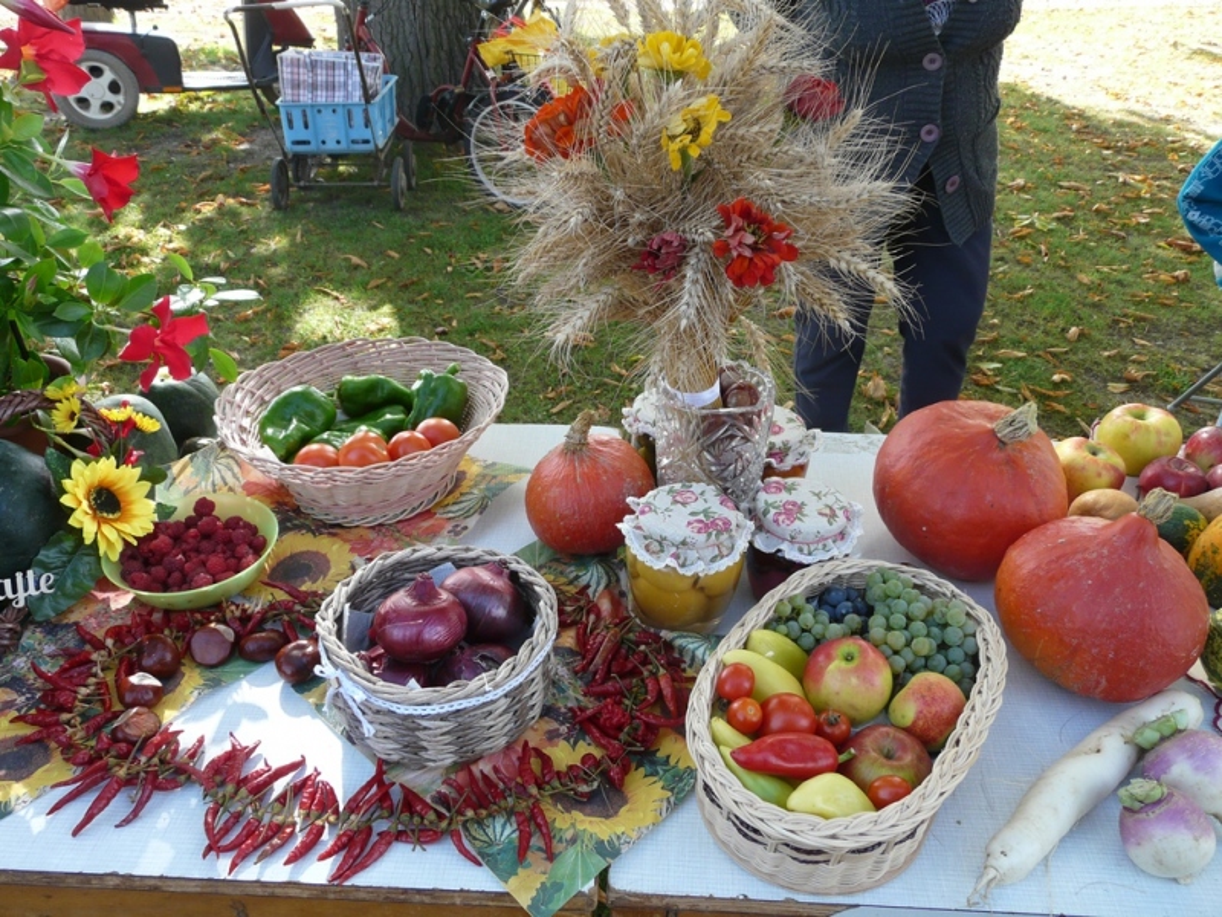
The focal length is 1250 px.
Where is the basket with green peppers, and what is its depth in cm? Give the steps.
Location: (352, 408)
Edge pixels: (220, 436), (501, 405)
Size in pixels = √((501 - 220)² + (436 - 405)²) = 283 px
Real size ≈ 35.7 cm
Depth = focal length · real size / size in pixels = 1250 · 35.7 / 283 = 157.7 cm
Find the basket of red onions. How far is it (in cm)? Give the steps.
Location: (437, 651)
Edge pixels: (330, 691), (553, 618)
Size in pixels = √((553 - 330)² + (691 - 618)²) = 235 px
Real size ≈ 21.7 cm
Depth = focal length · real size / size in pixels = 1250 · 21.7 / 235 = 115.4 cm
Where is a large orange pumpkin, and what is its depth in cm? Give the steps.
Location: (1102, 605)
Edge pixels: (1001, 566), (1204, 645)
Size in pixels = √((1204 - 1001)² + (645 - 566)²) = 218 px
Real size ≈ 20.8 cm
Depth = focal length · real size / size in pixels = 1250 · 20.8 / 218 = 119.3 cm
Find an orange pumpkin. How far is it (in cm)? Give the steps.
Location: (967, 483)
Edge pixels: (879, 506), (1059, 460)
Size in pixels = √((1059 - 879)² + (506 - 460)²) = 186 px
Real size ≈ 19.7 cm
Depth = focal length · real size / size in pixels = 1250 · 19.7 / 186 = 132.4 cm
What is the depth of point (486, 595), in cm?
120.1
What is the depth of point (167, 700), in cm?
125.2
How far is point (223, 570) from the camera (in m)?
1.336
